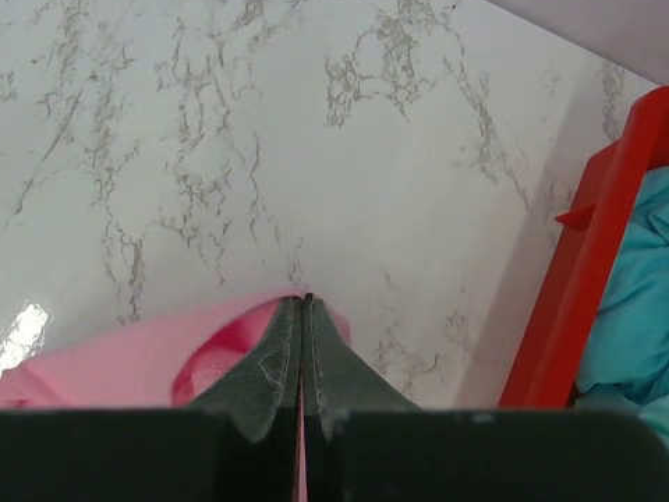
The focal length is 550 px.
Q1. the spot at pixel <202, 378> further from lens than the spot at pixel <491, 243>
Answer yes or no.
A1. no

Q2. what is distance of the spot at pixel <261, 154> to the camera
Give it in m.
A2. 0.342

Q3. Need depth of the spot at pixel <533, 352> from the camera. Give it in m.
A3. 0.334

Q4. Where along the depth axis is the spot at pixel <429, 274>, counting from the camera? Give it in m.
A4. 0.350

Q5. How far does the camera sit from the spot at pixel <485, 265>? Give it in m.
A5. 0.357

